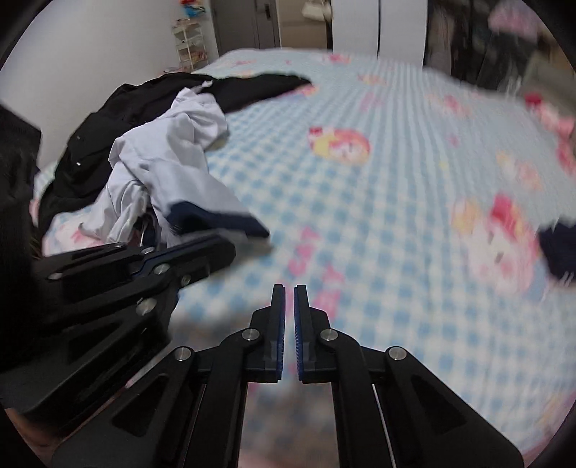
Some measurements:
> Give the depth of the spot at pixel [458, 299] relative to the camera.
Approximately 17.2 cm
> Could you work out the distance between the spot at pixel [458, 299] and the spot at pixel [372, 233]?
Approximately 12.4 cm
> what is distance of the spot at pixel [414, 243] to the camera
Approximately 22.1 cm
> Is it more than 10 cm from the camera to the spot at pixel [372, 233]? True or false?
True
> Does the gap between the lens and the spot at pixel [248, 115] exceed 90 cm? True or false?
False
